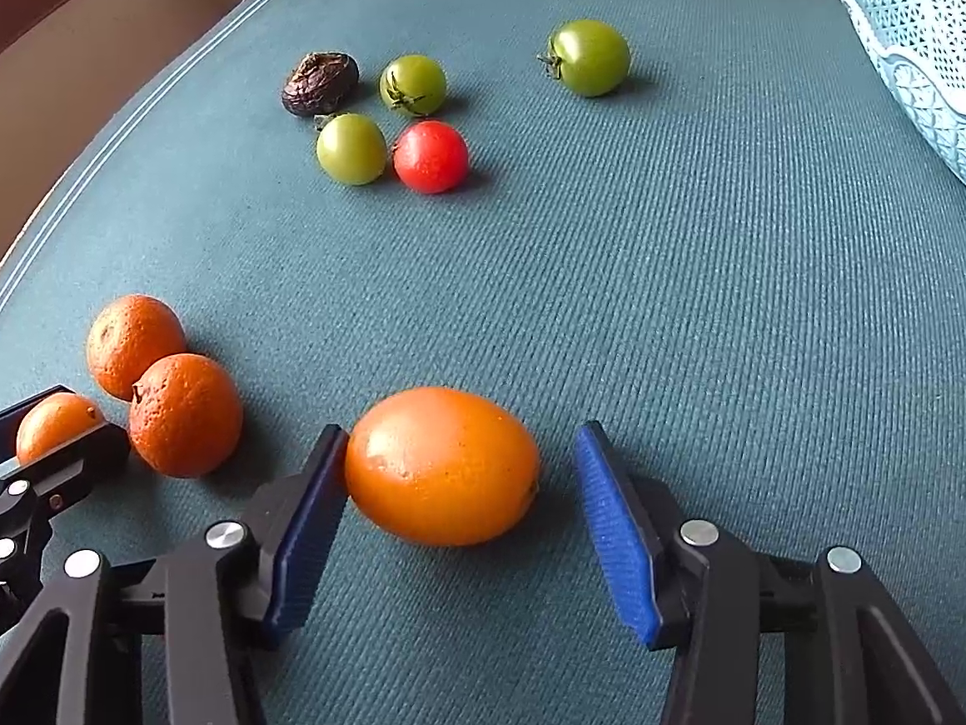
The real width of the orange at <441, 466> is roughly 1.7 in.
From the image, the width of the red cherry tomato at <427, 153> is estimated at 1.1 in.
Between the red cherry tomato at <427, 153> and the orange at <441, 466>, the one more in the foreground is the orange.
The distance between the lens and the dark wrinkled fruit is 9.1 in.
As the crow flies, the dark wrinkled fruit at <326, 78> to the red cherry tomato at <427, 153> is 3.7 in.
